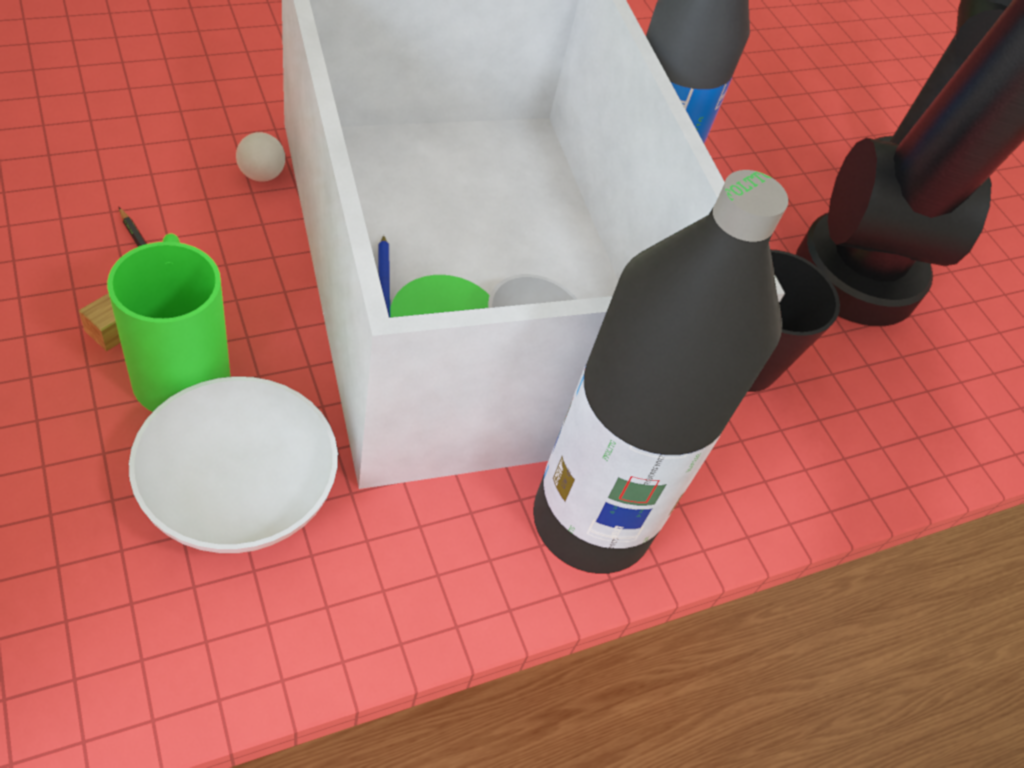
the bowl @ x=233, y=464 observed depth - 65.9 cm.
the spot at pixel x=838, y=470 observed depth - 74.9 cm.
the spot at pixel x=636, y=418 observed depth - 52.0 cm.
the mug @ x=169, y=342 observed depth - 61.0 cm.
